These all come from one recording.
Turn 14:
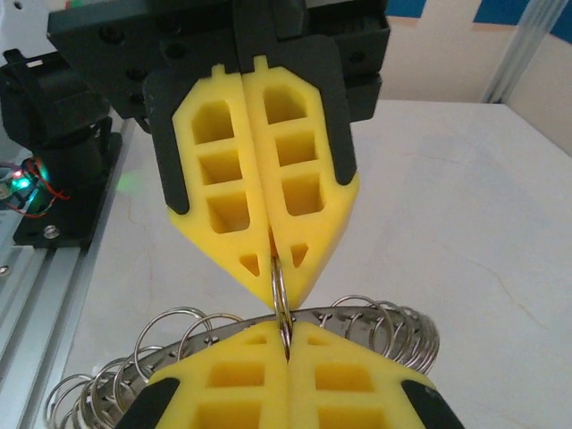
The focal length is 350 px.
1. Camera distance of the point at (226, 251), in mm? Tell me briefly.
Around 92 millimeters.
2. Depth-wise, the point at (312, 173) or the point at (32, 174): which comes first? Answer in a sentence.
The point at (312, 173) is in front.
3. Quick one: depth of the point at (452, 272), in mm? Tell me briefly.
Around 373 millimeters.
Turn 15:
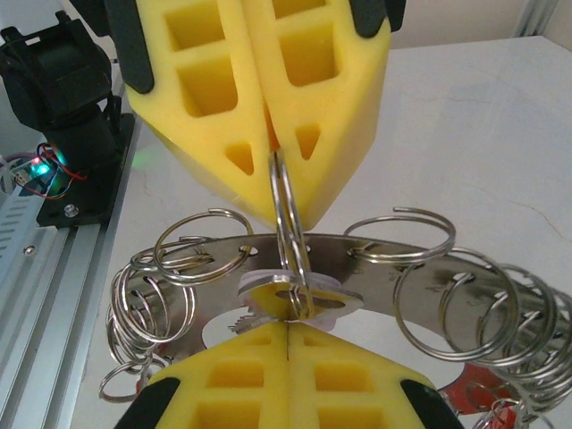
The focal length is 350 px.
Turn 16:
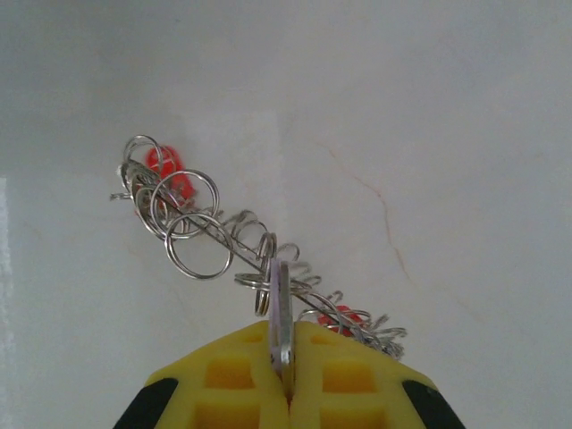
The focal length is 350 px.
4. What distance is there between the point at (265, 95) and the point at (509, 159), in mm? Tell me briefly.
Around 222 millimeters.
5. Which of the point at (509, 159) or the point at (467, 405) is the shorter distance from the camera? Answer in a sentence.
That's the point at (467, 405).
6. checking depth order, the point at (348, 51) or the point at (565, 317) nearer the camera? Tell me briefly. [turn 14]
the point at (348, 51)
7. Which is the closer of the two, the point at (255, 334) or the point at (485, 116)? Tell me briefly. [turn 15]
The point at (255, 334), I think.
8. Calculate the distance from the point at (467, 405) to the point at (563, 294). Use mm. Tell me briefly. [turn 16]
Looks like 131 millimeters.
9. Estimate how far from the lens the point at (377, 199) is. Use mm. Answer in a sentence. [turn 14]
The point at (377, 199) sits about 449 millimeters away.
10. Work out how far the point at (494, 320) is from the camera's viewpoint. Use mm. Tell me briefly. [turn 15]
Roughly 104 millimeters.
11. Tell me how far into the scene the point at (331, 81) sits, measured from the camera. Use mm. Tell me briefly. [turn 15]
Depth: 64 millimeters.
